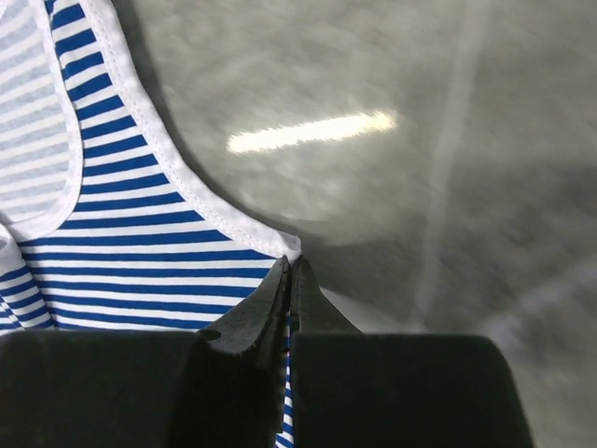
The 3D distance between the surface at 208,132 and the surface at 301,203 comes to two inches.
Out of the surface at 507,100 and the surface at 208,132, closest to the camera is the surface at 507,100.
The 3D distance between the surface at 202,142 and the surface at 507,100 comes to four inches.
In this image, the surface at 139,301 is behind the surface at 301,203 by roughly two inches.
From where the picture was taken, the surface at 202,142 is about six inches away.
